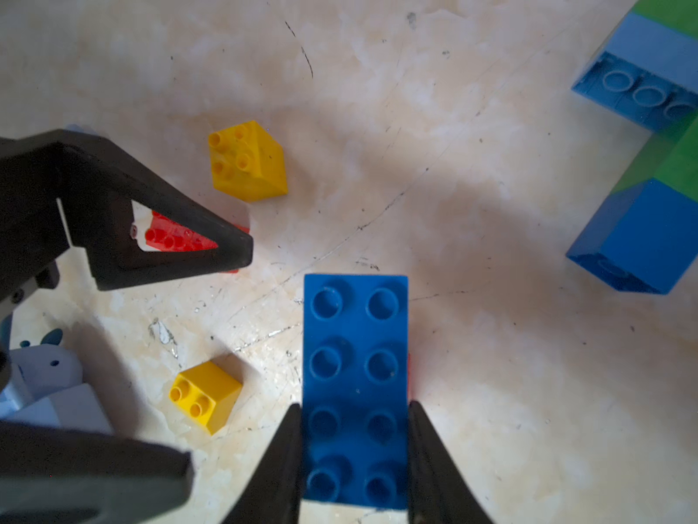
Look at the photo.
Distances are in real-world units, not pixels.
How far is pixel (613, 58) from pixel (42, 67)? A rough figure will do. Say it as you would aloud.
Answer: Forty centimetres
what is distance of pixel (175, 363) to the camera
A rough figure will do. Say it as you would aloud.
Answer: Twenty centimetres
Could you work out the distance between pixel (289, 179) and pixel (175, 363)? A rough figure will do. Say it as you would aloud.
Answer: Fourteen centimetres
